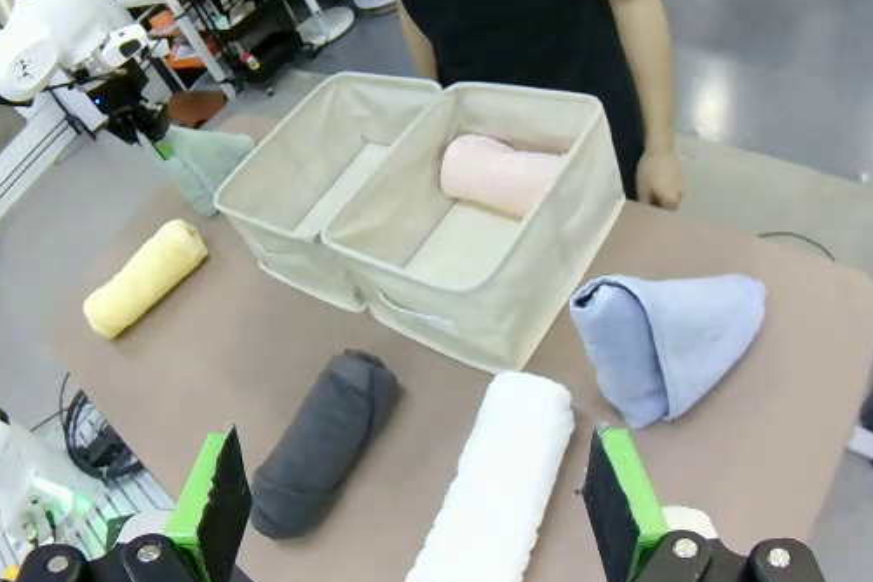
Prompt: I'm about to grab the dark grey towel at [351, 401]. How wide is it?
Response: about 75 mm

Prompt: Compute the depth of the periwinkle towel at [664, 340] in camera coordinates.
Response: about 470 mm

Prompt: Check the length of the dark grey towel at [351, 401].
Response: about 212 mm

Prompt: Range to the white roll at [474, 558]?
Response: about 469 mm

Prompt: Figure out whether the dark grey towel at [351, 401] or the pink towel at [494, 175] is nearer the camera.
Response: the dark grey towel

